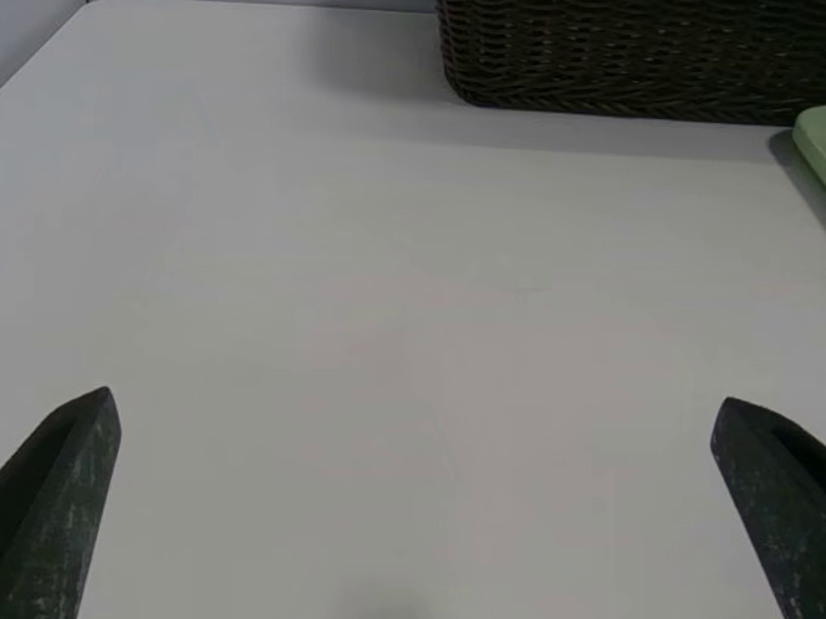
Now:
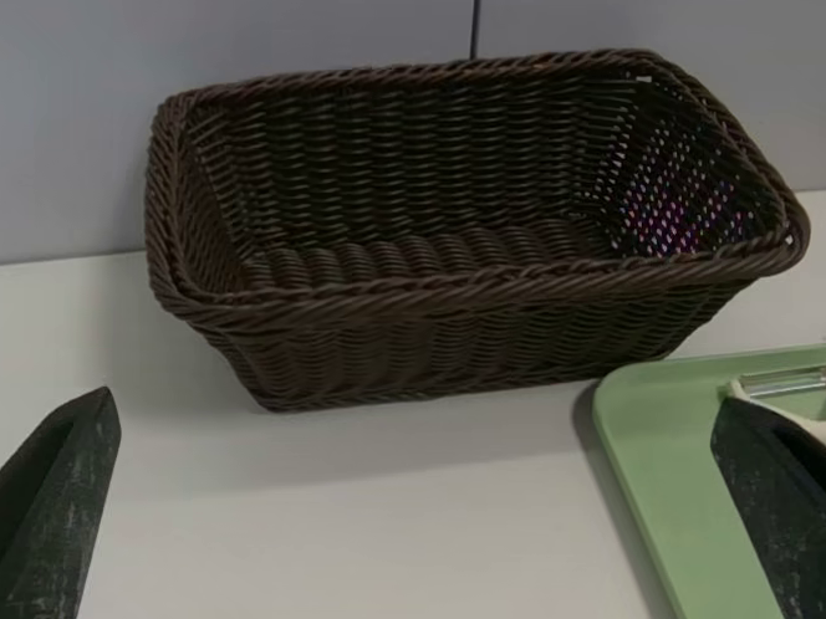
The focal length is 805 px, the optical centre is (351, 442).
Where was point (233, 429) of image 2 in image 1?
[436, 114]
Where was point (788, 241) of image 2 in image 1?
out of view
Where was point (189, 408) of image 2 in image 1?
[395, 98]
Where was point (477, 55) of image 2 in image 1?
out of view
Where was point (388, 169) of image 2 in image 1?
out of view
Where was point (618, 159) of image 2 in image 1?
out of view
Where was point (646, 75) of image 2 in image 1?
out of view
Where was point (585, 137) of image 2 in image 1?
out of view
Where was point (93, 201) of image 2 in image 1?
out of view
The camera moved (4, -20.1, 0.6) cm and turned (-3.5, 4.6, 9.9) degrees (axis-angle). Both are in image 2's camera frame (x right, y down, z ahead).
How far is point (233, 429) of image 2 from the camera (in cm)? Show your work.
Same point in image 1: (436, 114)
Lens distortion: small
With the camera's turn undone = (436, 114) rotated by (3.5, -4.6, -9.9) degrees = (310, 52)
Disparity in y = 52 − 429 = -377 px
Pixels from centre = 52 − 442 = -390 px
Depth = (focal length × move down − pixels from centre × move ahead) / disparity = (805 × (-20.1) − (-390) × 0.6) / (-377) = (-16180.5 − (-234)) / (-377) = -15946.5 / (-377) = 42.3 cm
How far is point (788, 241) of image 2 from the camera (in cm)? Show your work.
Same point in image 1: out of view, so can't triangulate
Depth by eye ≈ 35.1 cm
